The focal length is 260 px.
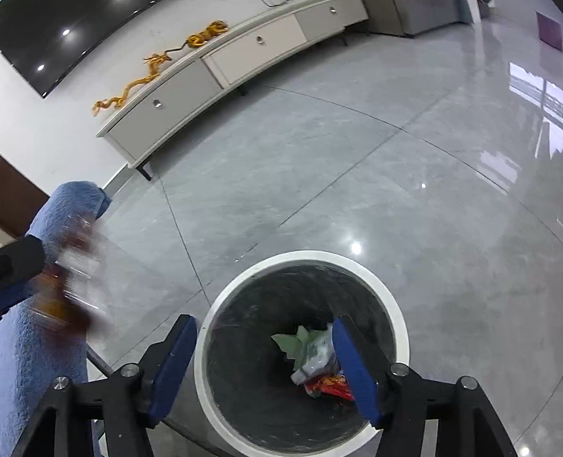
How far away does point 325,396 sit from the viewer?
357 millimetres

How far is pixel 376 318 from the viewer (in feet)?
0.886

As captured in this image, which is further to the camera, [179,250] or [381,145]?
[179,250]

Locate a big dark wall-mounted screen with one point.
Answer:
(73, 22)

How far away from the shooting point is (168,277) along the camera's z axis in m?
0.775

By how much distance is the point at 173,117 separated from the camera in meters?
1.146

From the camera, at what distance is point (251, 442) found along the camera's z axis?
201mm

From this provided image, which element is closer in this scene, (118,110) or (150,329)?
(150,329)

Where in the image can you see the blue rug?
[31, 364]

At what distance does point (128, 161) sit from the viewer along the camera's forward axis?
113.3 centimetres

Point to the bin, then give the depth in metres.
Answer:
(302, 451), 0.182 metres

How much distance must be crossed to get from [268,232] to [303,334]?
37.5 centimetres

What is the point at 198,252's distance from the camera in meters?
0.782

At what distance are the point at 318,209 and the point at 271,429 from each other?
1.785 feet

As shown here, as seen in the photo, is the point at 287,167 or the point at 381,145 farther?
the point at 287,167

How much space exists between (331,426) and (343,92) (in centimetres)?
114.7

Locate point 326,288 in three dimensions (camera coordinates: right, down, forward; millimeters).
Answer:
(59, 76, 320)

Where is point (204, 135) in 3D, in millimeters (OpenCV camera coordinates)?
(-399, -505, 1260)

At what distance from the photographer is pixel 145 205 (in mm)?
1114

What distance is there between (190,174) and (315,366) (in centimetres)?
98.7
